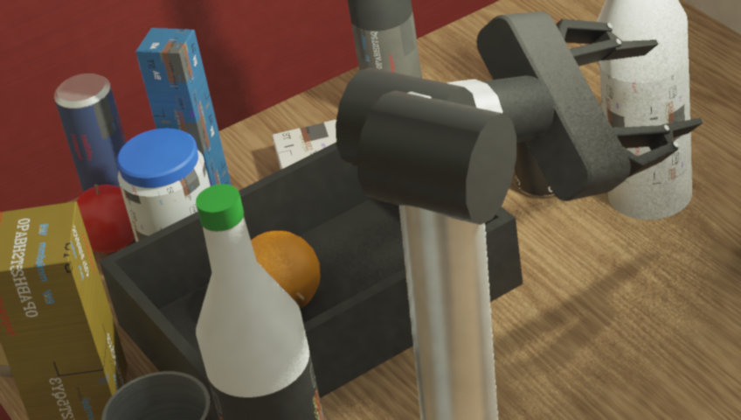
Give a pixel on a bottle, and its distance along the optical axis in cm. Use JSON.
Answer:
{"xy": [250, 325], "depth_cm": 120.4}

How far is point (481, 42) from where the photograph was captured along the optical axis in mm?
1296

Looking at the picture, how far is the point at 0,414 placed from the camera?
209.5 cm

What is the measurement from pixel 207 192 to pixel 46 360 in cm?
29.4

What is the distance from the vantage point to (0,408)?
6.858ft

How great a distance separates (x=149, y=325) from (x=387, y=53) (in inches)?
15.15

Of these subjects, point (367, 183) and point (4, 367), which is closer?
point (367, 183)

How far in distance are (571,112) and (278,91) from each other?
0.863 metres

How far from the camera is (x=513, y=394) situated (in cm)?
140.9

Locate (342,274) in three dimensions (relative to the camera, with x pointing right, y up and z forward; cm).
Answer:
(-2.5, -5.7, 155.1)

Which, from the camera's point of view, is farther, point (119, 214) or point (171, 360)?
point (119, 214)

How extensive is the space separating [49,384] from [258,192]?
0.265m

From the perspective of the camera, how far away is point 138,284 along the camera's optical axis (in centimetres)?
152.3

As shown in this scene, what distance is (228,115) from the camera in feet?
6.762

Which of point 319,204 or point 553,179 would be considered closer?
point 553,179

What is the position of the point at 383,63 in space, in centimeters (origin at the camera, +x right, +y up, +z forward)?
(1.2, 14.1, 167.0)

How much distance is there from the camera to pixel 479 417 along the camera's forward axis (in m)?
1.132

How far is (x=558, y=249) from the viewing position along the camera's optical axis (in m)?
1.541
